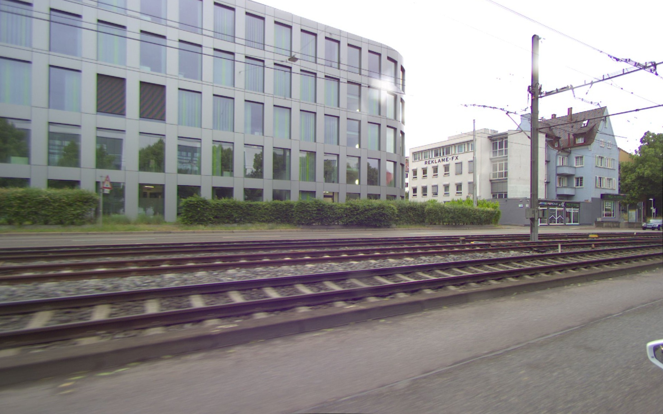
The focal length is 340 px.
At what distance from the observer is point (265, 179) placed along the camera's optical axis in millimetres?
28929

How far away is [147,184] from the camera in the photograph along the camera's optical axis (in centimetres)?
2459

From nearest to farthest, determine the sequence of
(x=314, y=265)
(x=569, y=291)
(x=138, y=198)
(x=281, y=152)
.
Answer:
(x=569, y=291), (x=314, y=265), (x=138, y=198), (x=281, y=152)

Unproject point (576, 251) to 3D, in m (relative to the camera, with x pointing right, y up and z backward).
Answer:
(8.81, -1.46, -12.37)

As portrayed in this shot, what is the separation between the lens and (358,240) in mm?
13941

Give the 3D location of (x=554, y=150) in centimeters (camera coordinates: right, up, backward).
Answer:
(3347, 863, -5169)

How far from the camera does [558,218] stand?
4631 centimetres

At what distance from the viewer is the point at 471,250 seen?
1190 cm

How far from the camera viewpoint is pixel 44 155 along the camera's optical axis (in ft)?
70.6

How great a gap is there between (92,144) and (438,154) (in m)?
47.4

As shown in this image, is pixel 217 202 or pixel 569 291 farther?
pixel 217 202

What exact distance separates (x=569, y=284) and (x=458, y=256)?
13.0 ft

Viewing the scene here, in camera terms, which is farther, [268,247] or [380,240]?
[380,240]

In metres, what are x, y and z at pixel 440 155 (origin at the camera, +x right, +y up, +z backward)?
(17.37, 8.51, -55.48)

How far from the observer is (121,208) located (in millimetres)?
23839

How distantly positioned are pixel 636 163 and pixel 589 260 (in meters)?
77.6

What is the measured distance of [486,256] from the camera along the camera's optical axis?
9.71m

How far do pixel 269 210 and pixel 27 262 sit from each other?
16.0 meters

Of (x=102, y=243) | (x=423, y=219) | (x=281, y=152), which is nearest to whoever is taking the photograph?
(x=102, y=243)

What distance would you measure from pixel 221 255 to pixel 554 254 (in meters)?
10.8

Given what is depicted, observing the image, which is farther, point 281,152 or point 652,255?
point 281,152

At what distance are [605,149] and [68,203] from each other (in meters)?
67.3

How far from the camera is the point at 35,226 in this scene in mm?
16325
